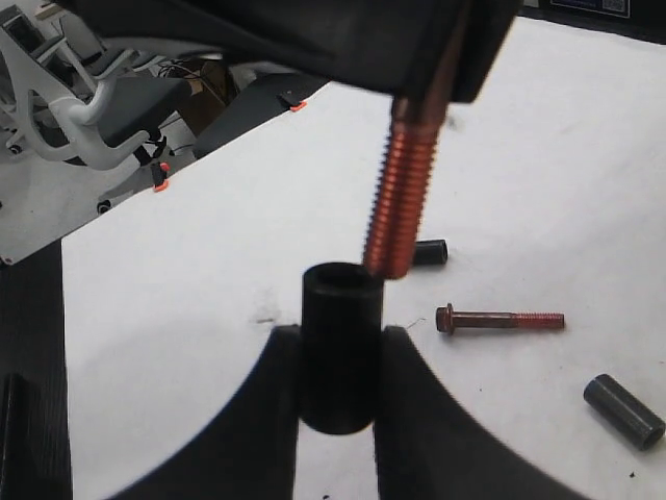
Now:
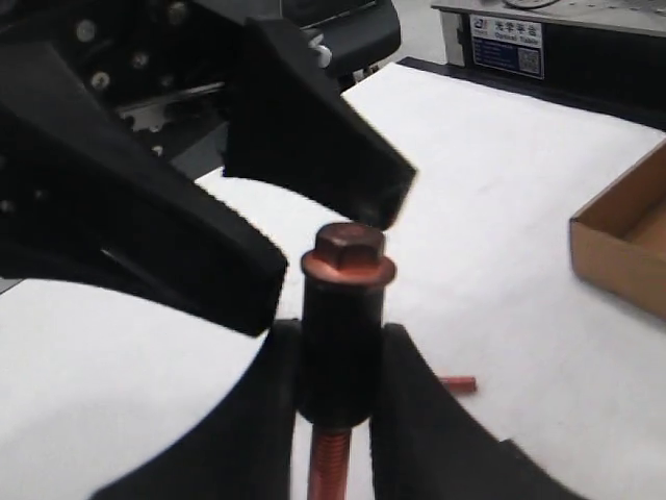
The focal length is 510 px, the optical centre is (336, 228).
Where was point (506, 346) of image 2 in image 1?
[599, 284]
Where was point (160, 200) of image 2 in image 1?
moved
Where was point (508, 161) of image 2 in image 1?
[603, 95]
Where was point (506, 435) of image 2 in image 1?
[598, 374]
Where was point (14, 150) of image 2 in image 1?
moved
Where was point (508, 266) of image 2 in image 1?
[602, 203]
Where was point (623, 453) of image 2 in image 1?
out of view
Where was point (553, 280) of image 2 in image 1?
[655, 218]
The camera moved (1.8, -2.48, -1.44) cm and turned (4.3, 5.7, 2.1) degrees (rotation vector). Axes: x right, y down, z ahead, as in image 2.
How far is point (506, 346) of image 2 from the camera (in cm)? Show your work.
In image 1: (599, 284)
Lens distortion: small
Without the rotation = (599, 284) rotated by (-4.3, -5.7, -2.1) degrees = (542, 311)
Shift in x = 542 - 506 = 36 px
Pixels from centre = 542 - 336 = 206 px
Depth = (focal length * move right - pixels from centre * move ahead) / shift = (510 * 1.8 - 206 * (-1.44)) / 36 = (918 - (-296.64)) / 36 = 1214.64 / 36 = 33.7 cm
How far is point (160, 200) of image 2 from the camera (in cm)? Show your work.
In image 1: it moved, so can't triangulate
Depth ≈ 9.4 cm
